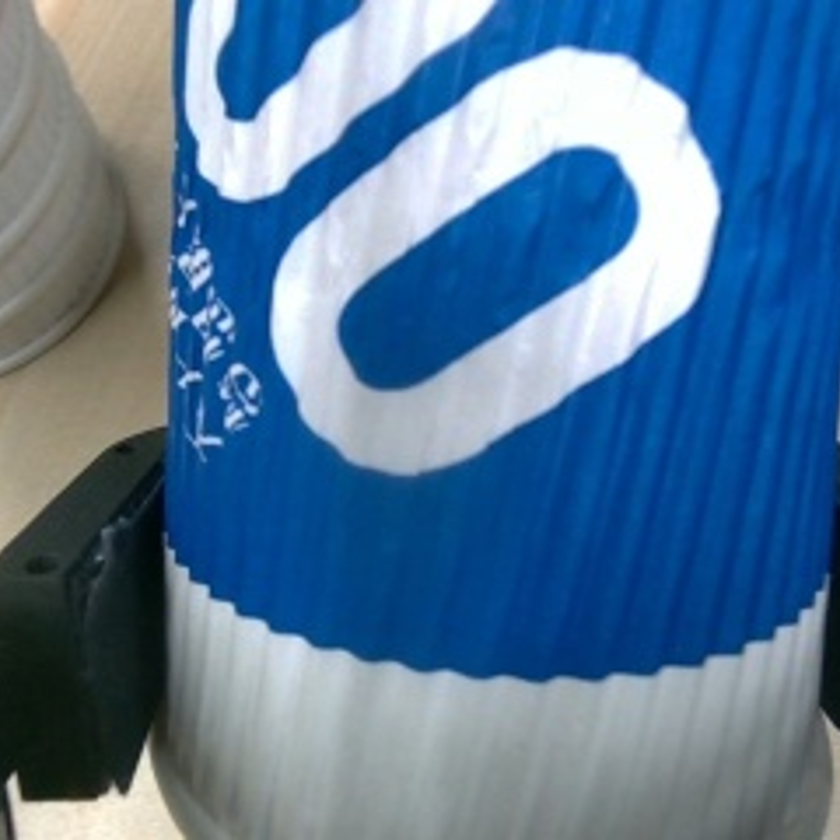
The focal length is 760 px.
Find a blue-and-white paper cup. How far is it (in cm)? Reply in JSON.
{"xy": [516, 190], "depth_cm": 4.6}
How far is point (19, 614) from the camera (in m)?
0.062
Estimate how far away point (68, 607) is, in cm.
6.2
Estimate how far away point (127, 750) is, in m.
0.071
